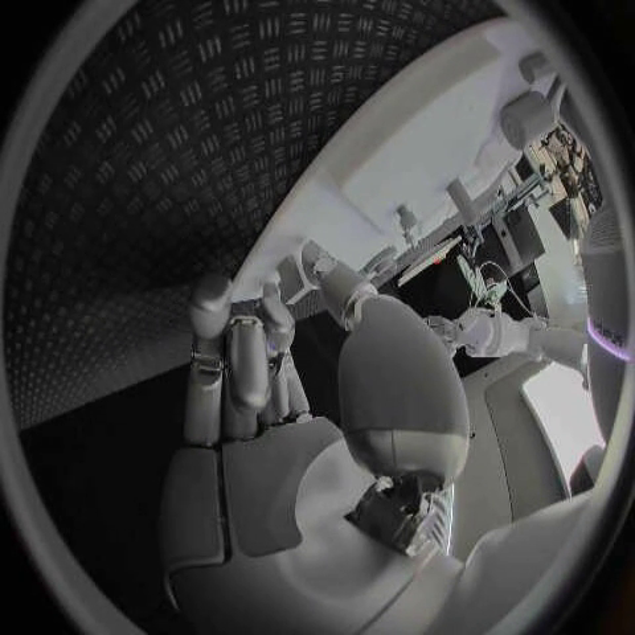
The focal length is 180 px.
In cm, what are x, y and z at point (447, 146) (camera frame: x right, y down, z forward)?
(8.5, -8.6, 7.3)

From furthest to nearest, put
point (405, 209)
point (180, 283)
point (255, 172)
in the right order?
point (405, 209) → point (180, 283) → point (255, 172)

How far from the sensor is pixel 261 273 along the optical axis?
5.12 inches

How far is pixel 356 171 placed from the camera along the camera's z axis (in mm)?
68

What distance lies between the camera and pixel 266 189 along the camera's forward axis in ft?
0.255

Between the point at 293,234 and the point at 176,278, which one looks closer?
the point at 176,278

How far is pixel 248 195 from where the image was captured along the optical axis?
0.244 feet

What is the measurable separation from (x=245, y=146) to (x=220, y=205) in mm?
26

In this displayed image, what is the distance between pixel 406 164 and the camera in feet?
0.253

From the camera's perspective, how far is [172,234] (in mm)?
65

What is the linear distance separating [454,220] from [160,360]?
2.226ft

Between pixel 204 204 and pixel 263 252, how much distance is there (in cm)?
5.0

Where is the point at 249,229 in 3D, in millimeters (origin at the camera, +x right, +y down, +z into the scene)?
(-36, -40, 94)

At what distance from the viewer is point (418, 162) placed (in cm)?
7.8

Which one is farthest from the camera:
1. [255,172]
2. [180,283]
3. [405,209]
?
[405,209]

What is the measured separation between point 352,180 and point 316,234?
0.185 ft

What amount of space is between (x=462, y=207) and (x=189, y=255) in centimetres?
21.2

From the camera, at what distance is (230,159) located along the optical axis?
55 millimetres

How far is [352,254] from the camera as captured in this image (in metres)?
0.202

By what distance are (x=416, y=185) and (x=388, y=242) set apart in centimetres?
14.1

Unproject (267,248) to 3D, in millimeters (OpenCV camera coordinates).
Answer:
(-29, -36, 109)

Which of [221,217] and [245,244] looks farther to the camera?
[245,244]

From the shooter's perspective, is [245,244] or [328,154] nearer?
[328,154]
